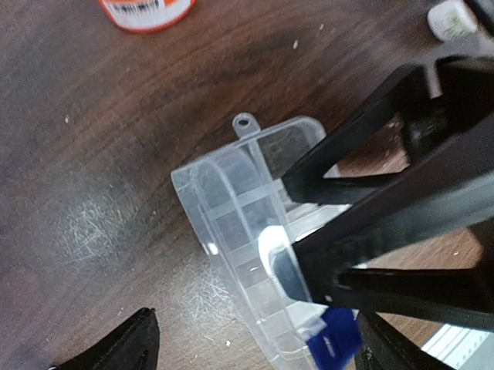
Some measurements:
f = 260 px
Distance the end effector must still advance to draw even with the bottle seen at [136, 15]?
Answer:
about 5.2 cm
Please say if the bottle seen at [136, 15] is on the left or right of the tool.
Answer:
left
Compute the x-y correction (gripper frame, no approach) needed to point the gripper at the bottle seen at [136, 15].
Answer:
left: 5.5 cm; up: 12.2 cm
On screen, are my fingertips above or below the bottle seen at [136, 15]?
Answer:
below
